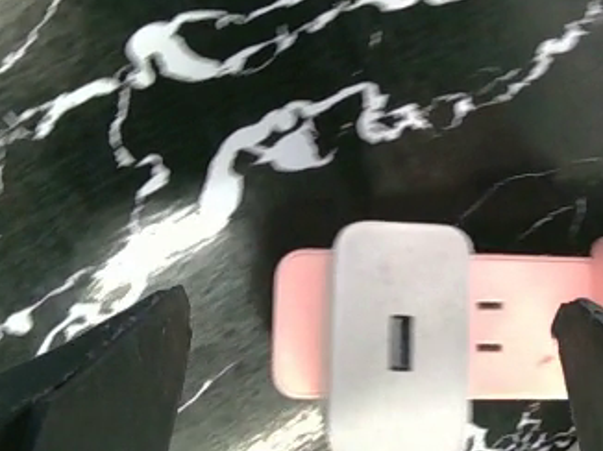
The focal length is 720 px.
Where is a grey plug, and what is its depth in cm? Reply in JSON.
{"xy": [400, 346], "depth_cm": 17.1}
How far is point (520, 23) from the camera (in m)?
0.247
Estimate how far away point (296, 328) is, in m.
0.204
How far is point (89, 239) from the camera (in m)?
0.216
